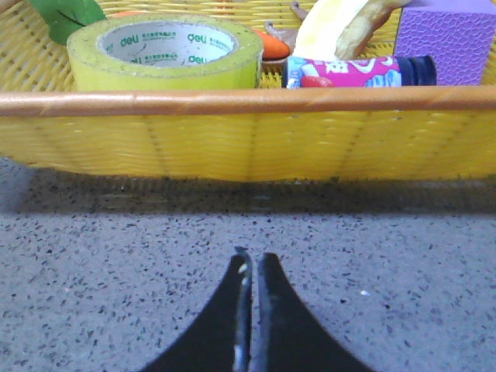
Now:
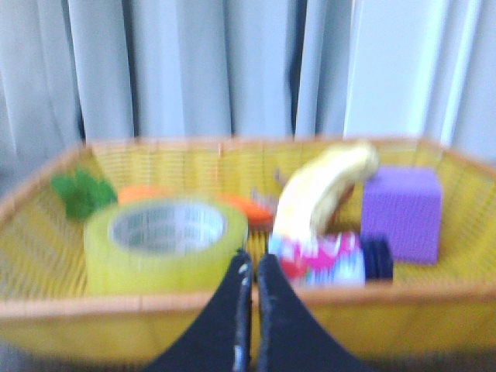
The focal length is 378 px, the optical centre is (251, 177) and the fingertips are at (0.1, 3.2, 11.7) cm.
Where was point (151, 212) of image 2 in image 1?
[147, 30]
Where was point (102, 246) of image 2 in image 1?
[89, 53]
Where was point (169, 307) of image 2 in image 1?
[169, 100]
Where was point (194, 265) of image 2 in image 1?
[201, 74]
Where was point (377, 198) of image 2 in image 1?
[420, 18]
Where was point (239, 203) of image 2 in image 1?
[252, 28]
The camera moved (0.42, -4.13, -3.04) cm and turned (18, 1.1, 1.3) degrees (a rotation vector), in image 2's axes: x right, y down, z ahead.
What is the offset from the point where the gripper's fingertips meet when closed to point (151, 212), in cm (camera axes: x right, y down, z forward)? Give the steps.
In image 1: (147, 30)
Lens distortion: small
Corrected for the turn = (147, 30) rotated by (-18, -1.1, -1.3) degrees = (144, 157)
Parallax in y = 157 - 212 = -55 px
Pixels from centre = 157 - 177 = -20 px
Depth = (focal length · move down - pixels from centre · move ahead) / parallax = (378 · (-4.13) - (-20) · (-3.04)) / (-55) = (-1561.14 - 60.8) / (-55) = -1621.94 / (-55) = 29.5 cm
Right of the camera = (x - centre x) · depth / focal length = (151 - 251) · 29.5 / 378 = -7.8 cm
Down from the camera = (y - centre y) · depth / focal length = (212 - 177) · 29.5 / 378 = 2.7 cm
Offset = (right, down, depth) - fingertips = (-7.8, 2.7, 29.5) - (0.1, 3.2, 11.7) = (-7.9, -0.5, 17.8) cm
Would closing now pinch that exact spot? no
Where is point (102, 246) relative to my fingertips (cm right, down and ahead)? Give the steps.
In image 1: (89, 53)
Lens distortion: small
Corrected for the turn = (89, 53) rotated by (-18, -1.1, -1.3) degrees = (87, 179)
Parallax in y = 179 - 246 = -67 px
Pixels from centre = 179 - 177 = 2 px
Depth = (focal length · move down - pixels from centre · move ahead) / parallax = (378 · (-4.13) - 2 · (-3.04)) / (-67) = (-1561.14 - (-6.08)) / (-67) = -1555.06 / (-67) = 23.2 cm
Right of the camera = (x - centre x) · depth / focal length = (102 - 251) · 23.2 / 378 = -9.1 cm
Down from the camera = (y - centre y) · depth / focal length = (246 - 177) · 23.2 / 378 = 4.2 cm
Offset = (right, down, depth) - fingertips = (-9.1, 4.2, 23.2) - (0.1, 3.2, 11.7) = (-9.2, 1.0, 11.5) cm
Would closing now pinch that exact spot? no
